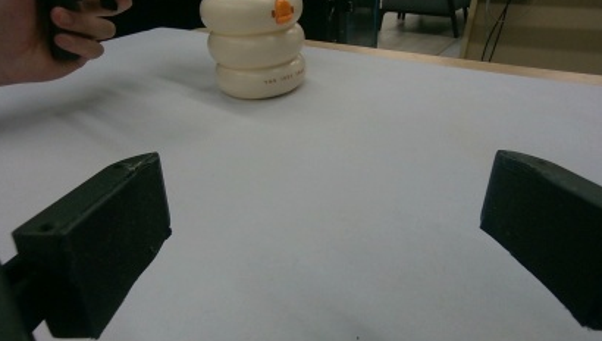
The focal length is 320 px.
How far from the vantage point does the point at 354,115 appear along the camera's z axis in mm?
299

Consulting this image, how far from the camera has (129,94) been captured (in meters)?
0.380

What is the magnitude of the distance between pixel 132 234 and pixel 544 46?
157.3cm

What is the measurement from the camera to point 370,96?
1.090 ft

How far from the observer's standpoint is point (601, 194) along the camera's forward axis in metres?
0.065

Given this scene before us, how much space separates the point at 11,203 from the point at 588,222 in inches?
12.15

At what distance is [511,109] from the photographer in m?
0.288

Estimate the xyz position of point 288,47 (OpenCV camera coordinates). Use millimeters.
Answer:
(-12, -122, 318)

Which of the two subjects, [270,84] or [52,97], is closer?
[270,84]

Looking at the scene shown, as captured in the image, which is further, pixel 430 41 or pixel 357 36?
pixel 430 41

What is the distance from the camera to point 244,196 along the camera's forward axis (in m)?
0.215

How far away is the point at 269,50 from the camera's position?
12.17 inches

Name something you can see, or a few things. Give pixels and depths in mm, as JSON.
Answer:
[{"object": "cup", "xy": [253, 41], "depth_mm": 303}]

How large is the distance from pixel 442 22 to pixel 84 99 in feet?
12.922

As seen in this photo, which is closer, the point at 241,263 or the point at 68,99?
the point at 241,263

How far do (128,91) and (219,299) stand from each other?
33.3 centimetres

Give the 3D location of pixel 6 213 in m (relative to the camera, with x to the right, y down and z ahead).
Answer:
(-0.200, 0.029, 0.216)

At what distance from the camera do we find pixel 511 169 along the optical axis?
3.16 inches
